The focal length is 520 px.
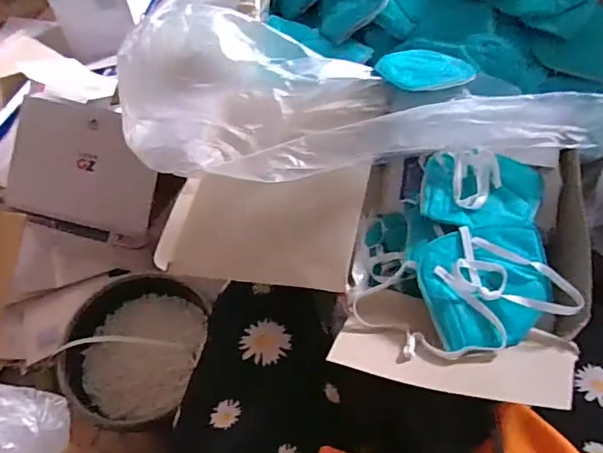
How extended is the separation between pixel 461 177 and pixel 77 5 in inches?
47.41

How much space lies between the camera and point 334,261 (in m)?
0.476

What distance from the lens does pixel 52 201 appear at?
36.79 inches

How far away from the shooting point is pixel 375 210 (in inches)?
22.59

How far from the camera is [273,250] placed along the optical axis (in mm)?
512

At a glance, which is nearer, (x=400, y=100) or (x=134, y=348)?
(x=400, y=100)

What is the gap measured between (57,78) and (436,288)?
1103 millimetres

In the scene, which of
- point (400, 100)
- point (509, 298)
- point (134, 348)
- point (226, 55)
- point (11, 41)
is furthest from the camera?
point (11, 41)

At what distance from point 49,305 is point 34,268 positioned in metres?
0.079

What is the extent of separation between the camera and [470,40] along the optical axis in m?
0.632

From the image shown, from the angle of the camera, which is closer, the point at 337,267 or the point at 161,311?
the point at 337,267

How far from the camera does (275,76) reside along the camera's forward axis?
1.662ft

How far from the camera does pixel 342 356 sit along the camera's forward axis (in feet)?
1.369

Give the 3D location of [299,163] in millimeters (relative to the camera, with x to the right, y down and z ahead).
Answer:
(-2, -61, 493)

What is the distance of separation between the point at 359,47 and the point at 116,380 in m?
0.615

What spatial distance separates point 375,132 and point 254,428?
12.54 inches

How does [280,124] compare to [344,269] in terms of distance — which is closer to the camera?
[344,269]

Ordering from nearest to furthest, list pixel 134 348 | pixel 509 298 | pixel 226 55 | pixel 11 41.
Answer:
pixel 509 298
pixel 226 55
pixel 134 348
pixel 11 41

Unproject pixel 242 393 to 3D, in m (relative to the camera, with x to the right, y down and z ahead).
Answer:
(-0.059, 0.167, 0.516)

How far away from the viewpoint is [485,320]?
419 millimetres

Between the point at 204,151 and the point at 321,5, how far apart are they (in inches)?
14.51

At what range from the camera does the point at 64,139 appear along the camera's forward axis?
3.068 ft

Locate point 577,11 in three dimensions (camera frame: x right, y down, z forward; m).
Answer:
(0.341, -0.265, 0.636)
